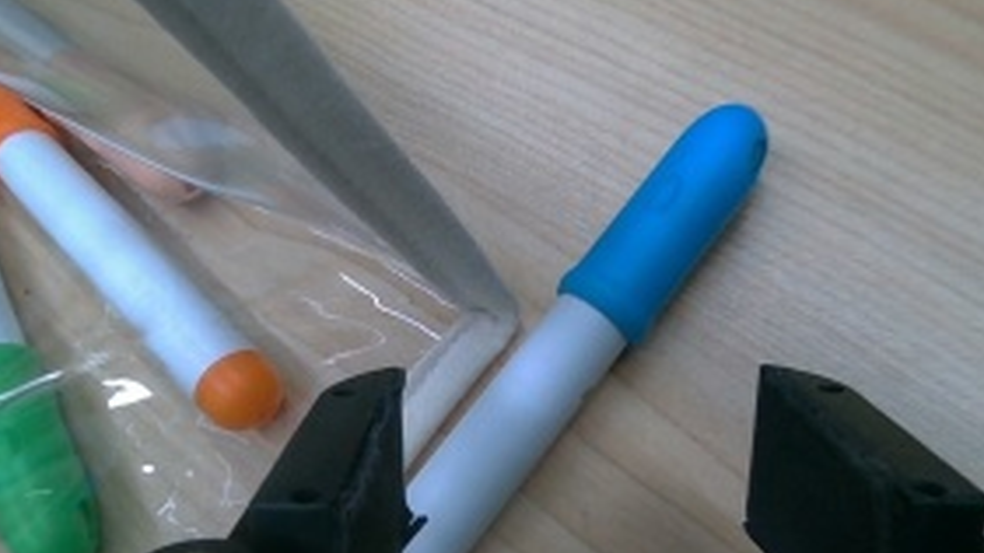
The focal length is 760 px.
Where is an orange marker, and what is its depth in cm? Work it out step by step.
Location: (201, 348)
Edge pixels: (73, 256), (122, 211)
Apparent span = √((122 - 73)² + (256 - 211)²) = 67 px
Actual span ≈ 1.3 cm
Distance from the camera = focal length × actual span / apparent span = 760 × 1.3 / 67 = 14.7 cm
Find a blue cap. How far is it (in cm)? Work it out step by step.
Location: (653, 246)
Edge pixels: (642, 190), (712, 242)
Apparent span = √((712 - 642)² + (242 - 190)²) = 87 px
Actual span ≈ 1.5 cm
Distance from the camera = focal length × actual span / apparent span = 760 × 1.5 / 87 = 13.1 cm
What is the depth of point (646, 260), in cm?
12.6
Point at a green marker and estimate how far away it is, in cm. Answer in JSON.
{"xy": [26, 463], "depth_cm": 13.8}
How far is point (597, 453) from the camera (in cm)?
13.3
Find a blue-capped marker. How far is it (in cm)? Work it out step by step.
Location: (621, 288)
Edge pixels: (519, 346), (582, 396)
Apparent span = √((582 - 519)² + (396 - 346)²) = 80 px
Actual span ≈ 1.3 cm
Distance from the camera = focal length × actual span / apparent span = 760 × 1.3 / 80 = 12.3 cm
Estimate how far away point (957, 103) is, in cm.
14.1
